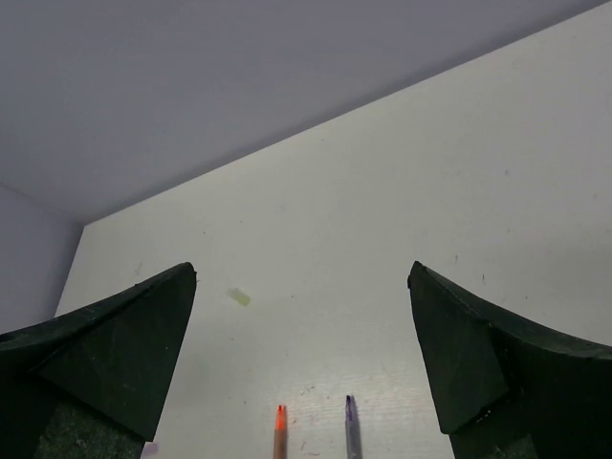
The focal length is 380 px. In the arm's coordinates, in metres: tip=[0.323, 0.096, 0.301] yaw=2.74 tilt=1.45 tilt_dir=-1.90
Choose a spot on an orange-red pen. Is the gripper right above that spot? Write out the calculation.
Orange-red pen: pixel (281, 413)
Going straight down, the gripper lands at: (462, 383)
Gap right in the image ≈ -0.208 m
Gap up in the image ≈ -0.018 m
Image right, in the arm's axes = (cos(yaw), sin(yaw)) = (cos(2.74), sin(2.74)) = (-0.920, 0.391)
Image up, in the arm's axes = (-sin(yaw), cos(yaw)) = (-0.391, -0.920)
Move = gap right × image right + gap up × image up = -0.208 × (-0.920, 0.391) + (-0.018) × (-0.391, -0.920) = (0.198, -0.065) m
Target = tip + move = (0.323, 0.096) + (0.198, -0.065) = (0.521, 0.031) m
Length of the move = √(0.198² + (-0.065)²) = 0.208 m
Lined up (within 0.02 m)? 0.208 ≥ 0.02, so no
